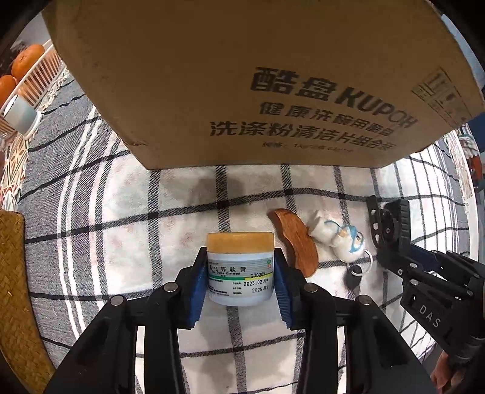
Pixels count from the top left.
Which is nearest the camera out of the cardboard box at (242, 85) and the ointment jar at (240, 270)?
The cardboard box
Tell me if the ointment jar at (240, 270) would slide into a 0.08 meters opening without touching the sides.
Yes
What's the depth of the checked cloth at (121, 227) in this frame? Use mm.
~121 millimeters
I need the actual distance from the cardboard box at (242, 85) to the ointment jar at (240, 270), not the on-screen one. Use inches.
~3.2 inches
